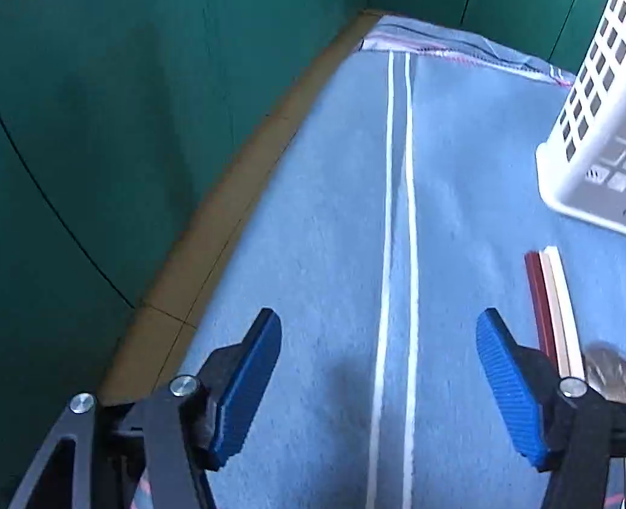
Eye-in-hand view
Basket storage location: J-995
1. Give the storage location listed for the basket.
The basket's storage location is J-995.
2. Tell me how far it is between the blue striped cloth located at (316, 210) and the point located at (74, 75). Reply in plain English.
The direct distance between the blue striped cloth located at (316, 210) and the point located at (74, 75) works out to 36.1 cm.
3. Estimate how far from the lens the blue striped cloth located at (316, 210) is. Reply in plain English.
The blue striped cloth located at (316, 210) sits 19.1 cm from the camera.
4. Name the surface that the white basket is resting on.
A blue cloth with white stripes
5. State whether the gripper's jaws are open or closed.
Open, with nothing between them
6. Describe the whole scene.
A gripper with two blue-padded jaws is held above a blue cloth with white stripes. A white plastic basket with a grid of holes stands at the upper right, and a few thin dark red and pale pieces lie near the right jaw. A dark green surface and a strip of tan flooring or trim run along the left side.
